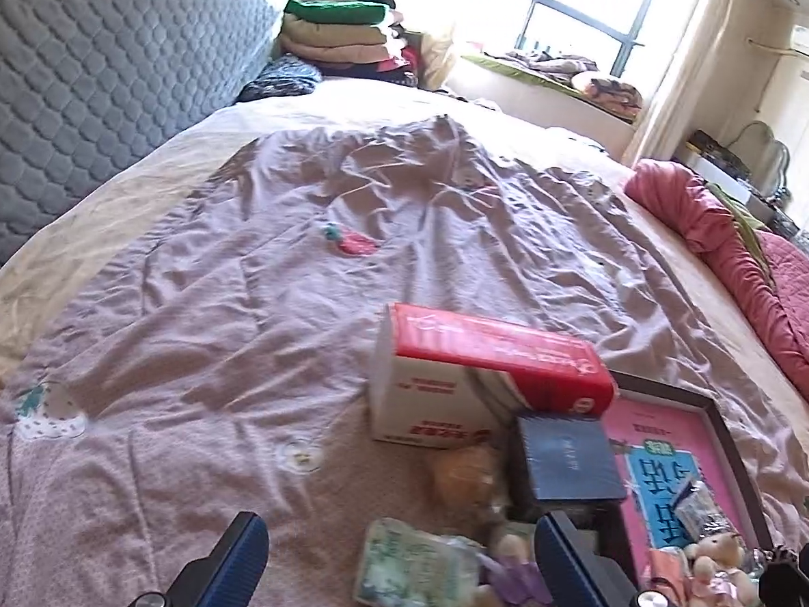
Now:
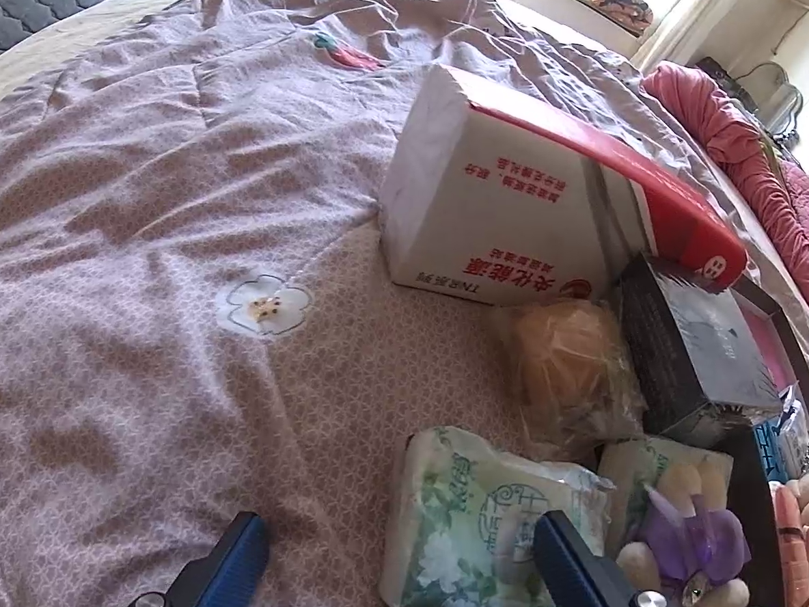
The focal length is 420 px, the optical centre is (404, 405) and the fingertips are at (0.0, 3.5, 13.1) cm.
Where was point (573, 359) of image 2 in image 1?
[459, 482]
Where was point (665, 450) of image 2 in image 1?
[522, 529]
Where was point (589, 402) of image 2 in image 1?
[475, 504]
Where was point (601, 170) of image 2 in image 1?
[476, 371]
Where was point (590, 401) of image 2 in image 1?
[475, 503]
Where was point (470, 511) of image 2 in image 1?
[396, 557]
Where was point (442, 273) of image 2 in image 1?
[398, 434]
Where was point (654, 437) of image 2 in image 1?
[513, 522]
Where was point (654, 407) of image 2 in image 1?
[518, 504]
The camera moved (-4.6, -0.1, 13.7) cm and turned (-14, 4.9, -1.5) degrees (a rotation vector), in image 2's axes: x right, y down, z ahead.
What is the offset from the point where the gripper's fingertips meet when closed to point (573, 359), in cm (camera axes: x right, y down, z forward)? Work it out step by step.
Match in image 1: (459, 482)
Lens distortion: small
With the camera's turn undone = (459, 482) rotated by (14, -4.9, 1.5) degrees = (421, 379)
Shift in x = 421 - 573 = -152 px
Pixels from centre = 421 - 404 = 17 px
Depth = (focal length × move right - pixels from centre × move ahead) / shift = (420 × (-4.6) - 17 × 13.7) / (-152) = (-1932 - 232.9) / (-152) = -2164.9 / (-152) = 14.2 cm
Right of the camera ≈ 6.1 cm
Down from the camera ≈ -1.6 cm
Offset = (right, down, depth) - fingertips = (6.1, -1.6, 14.2) - (0.0, 3.5, 13.1) = (6.1, -5.1, 1.1) cm
Would closing now pinch that exact spot? no
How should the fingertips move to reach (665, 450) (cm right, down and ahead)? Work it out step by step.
Match in image 1: (522, 529)
Lens distortion: too large to triangulate
Depth by eye ≈ 13.5 cm
Right of the camera ≈ 9.8 cm
Down from the camera ≈ 1.7 cm
Offset = (right, down, depth) - fingertips = (9.8, 1.7, 13.5) - (0.0, 3.5, 13.1) = (9.8, -1.8, 0.4) cm
Would closing now pinch that exact spot? no
